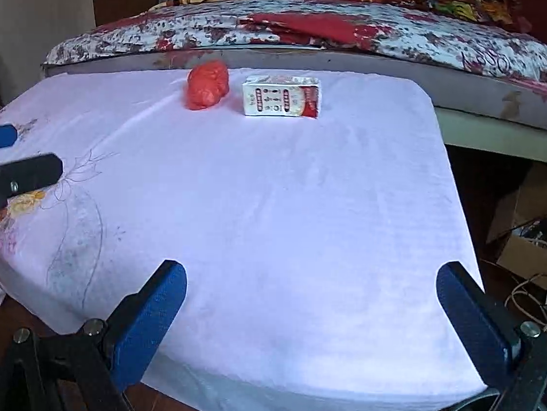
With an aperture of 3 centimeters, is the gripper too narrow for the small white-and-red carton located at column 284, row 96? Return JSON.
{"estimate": true}
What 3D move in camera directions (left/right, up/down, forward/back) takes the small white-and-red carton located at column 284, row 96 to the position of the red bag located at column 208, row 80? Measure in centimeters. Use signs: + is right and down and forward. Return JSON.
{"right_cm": -12.7, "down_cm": -4.1, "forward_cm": 3.9}
